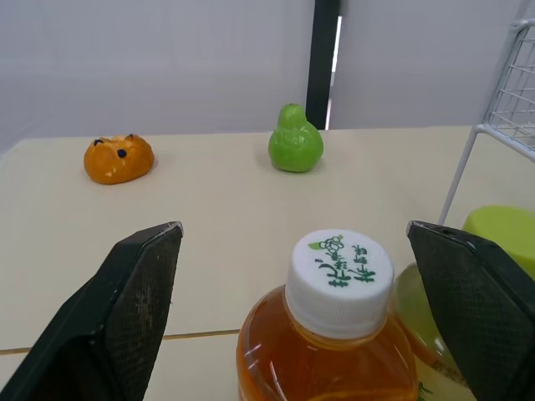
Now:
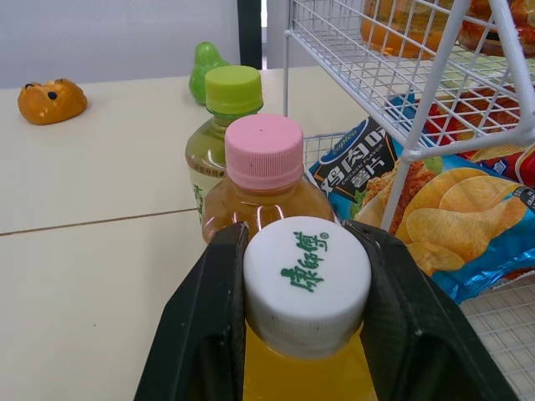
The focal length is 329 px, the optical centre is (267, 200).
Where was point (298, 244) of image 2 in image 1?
moved
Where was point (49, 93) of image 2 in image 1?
[119, 151]
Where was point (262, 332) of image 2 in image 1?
on the gripper
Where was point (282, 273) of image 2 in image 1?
moved
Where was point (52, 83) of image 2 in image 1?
[121, 140]
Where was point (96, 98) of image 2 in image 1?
[162, 153]
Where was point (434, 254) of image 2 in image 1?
out of view
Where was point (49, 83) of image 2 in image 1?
[119, 139]
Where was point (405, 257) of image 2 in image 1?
on the gripper
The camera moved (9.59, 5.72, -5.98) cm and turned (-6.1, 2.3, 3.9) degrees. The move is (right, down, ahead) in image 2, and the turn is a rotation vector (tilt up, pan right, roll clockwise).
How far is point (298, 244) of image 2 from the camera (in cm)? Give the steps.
Match in image 1: it moved, so can't triangulate
Depth ≈ 8.1 cm
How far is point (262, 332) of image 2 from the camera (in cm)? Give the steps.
Match in image 1: it moves with the camera, so can't triangulate
Depth ≈ 7.4 cm
